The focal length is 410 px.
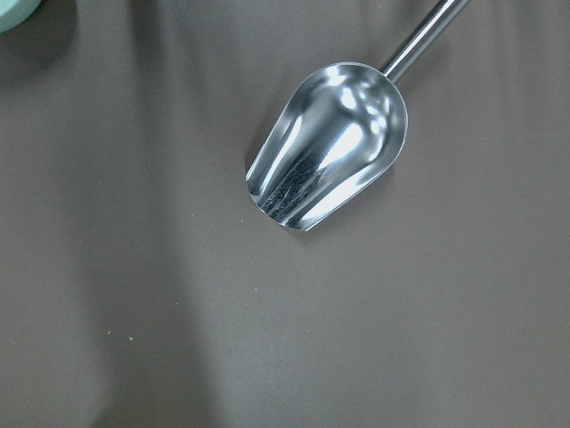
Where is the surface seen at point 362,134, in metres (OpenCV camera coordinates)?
(0.062, -0.064, 0.338)

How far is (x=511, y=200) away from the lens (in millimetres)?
378

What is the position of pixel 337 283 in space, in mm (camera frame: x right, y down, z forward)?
(46, 64, 373)

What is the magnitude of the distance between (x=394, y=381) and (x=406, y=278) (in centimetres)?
9.7

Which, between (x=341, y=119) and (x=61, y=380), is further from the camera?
(x=61, y=380)

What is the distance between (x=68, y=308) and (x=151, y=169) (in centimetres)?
14.1

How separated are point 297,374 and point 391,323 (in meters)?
0.097

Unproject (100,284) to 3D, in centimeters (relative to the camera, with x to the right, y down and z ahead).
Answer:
(-16.2, 6.3, 35.8)

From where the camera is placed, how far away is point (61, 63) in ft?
1.123

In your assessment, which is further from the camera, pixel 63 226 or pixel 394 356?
pixel 394 356

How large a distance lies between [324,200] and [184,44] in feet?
0.582

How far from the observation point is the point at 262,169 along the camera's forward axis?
0.348 m

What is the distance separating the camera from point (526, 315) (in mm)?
387

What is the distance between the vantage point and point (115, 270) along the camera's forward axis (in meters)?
0.358

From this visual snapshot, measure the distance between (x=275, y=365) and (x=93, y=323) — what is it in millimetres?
165

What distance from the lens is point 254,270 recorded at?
1.203ft

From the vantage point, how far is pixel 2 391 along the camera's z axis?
1.176ft

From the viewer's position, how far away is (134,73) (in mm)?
347

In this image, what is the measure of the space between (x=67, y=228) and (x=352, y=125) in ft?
0.843

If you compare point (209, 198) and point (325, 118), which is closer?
point (325, 118)

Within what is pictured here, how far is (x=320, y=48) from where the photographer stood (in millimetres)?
357
